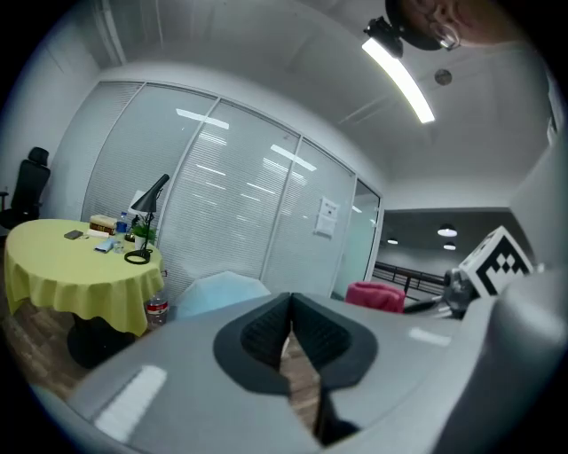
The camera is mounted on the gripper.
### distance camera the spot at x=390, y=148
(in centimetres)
249.8 centimetres

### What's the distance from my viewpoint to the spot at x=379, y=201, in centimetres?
261.3 centimetres

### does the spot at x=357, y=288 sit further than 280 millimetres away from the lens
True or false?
false

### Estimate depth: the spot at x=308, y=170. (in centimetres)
172.1 centimetres

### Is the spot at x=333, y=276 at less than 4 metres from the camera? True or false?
true

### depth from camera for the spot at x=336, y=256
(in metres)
2.044 metres

